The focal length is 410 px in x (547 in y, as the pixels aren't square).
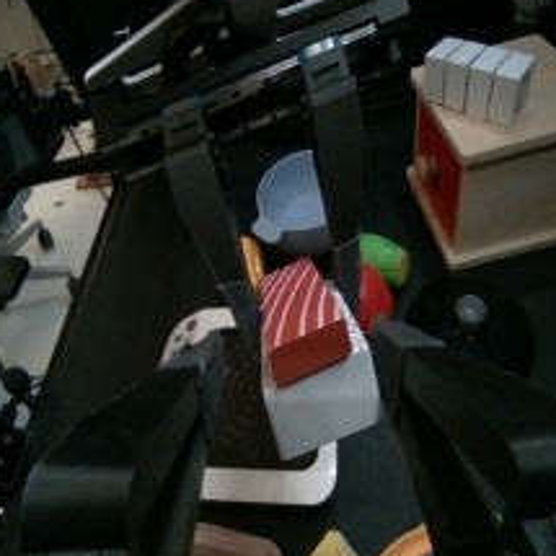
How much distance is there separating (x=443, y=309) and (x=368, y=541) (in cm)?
18.7

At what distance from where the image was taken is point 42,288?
191.0 cm

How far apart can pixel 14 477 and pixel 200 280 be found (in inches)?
9.74

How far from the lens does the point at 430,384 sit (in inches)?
4.00

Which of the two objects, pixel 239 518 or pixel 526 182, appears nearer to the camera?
pixel 239 518

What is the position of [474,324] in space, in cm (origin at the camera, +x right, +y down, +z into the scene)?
(18.0, 3.2, 37.0)

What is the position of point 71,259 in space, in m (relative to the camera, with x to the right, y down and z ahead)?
(-1.003, -0.066, 1.961)

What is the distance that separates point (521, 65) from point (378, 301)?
7.96 inches

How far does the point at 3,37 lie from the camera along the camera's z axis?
9.862ft

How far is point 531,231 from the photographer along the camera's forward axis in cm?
43.7

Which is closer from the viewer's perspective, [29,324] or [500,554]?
[500,554]

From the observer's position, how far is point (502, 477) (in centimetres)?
7.4

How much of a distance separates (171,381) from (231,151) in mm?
619

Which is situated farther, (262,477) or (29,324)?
(29,324)

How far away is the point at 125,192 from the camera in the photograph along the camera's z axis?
2.220 feet

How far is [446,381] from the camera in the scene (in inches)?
3.75

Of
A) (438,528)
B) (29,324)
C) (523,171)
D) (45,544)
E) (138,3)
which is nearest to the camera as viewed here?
(45,544)

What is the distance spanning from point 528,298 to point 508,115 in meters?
0.141

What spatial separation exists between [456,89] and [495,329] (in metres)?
0.181

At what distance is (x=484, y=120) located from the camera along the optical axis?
1.295ft

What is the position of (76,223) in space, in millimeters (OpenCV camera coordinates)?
(-1066, -215, 2143)

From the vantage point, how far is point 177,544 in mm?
101

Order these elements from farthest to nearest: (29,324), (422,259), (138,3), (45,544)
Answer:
1. (29,324)
2. (138,3)
3. (422,259)
4. (45,544)
